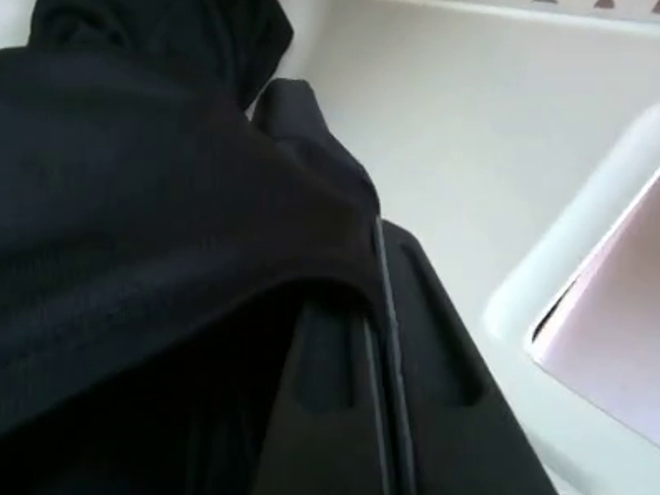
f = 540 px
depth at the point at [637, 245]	48.8 cm
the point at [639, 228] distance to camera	49.1 cm
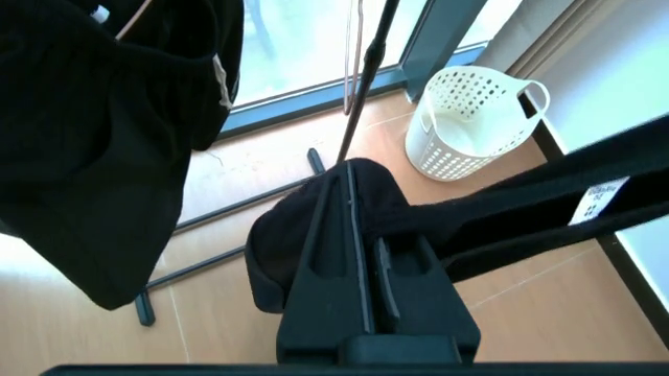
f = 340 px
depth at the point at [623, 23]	118.6 cm
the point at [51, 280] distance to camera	114.9 cm
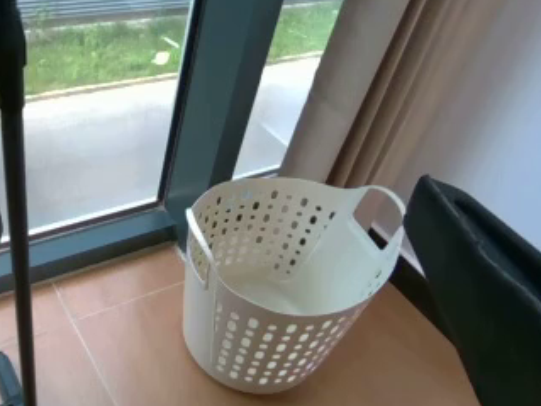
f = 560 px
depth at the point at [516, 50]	121.8 cm
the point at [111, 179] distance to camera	140.5 cm
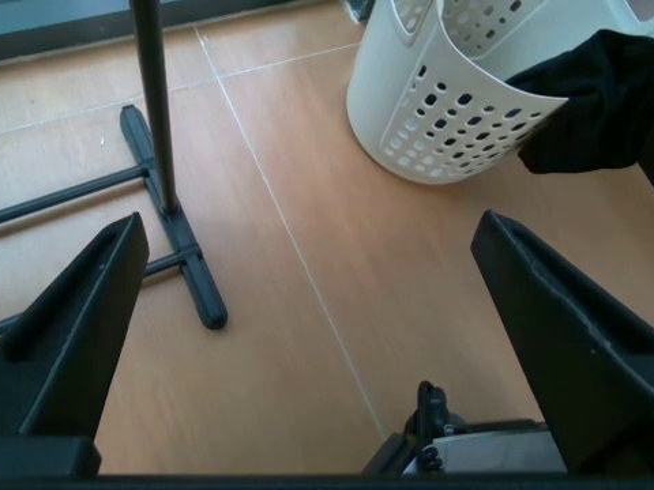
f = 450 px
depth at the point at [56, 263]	67.9 cm
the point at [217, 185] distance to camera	82.0 cm
